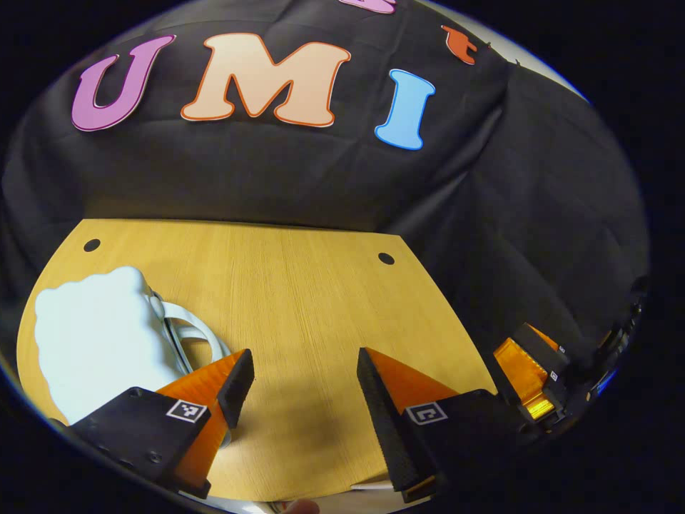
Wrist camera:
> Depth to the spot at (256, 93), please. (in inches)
It's 13.2 in away.
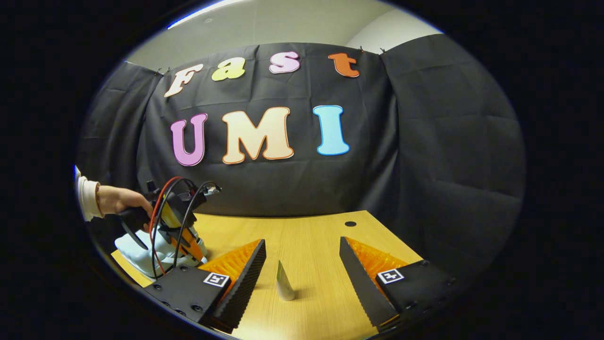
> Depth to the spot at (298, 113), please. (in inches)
It's 28.4 in away.
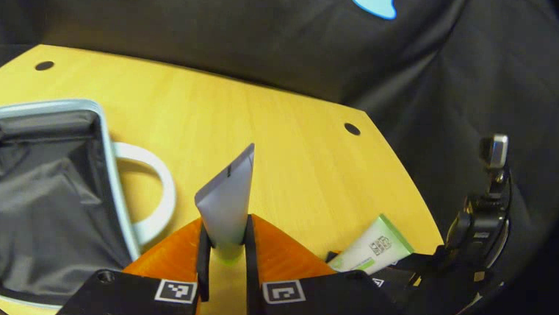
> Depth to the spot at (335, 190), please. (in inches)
It's 17.2 in away.
